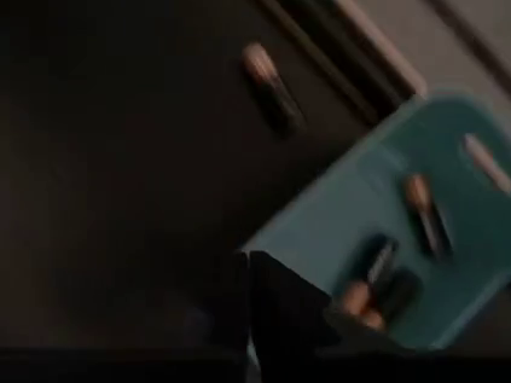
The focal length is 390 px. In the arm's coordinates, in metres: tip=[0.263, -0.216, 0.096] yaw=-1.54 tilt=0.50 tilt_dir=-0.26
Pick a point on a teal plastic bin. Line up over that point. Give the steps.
Teal plastic bin: pixel (478, 247)
Going straight down, the gripper lands at: (195, 255)
Offset right in the image ~ 0.154 m
Offset up in the image ~ 0.005 m
Image right, in the arm's axes = (cos(yaw), sin(yaw)) = (cos(-1.54), sin(-1.54)) = (0.031, -1.000)
Image up, in the arm's axes = (-sin(yaw), cos(yaw)) = (1.000, 0.031)
Move = offset right * image right + offset up * image up = 0.154 * (0.031, -1.000) + 0.005 * (1.000, 0.031) = (0.010, -0.154) m
New position = tip + move = (0.263, -0.216) + (0.010, -0.154) = (0.273, -0.370) m
Distance to move = sqrt(0.010**2 + (-0.154)**2) = 0.154 m
Lined up before the move (within 0.02 m)? 0.154 >= 0.02, so no
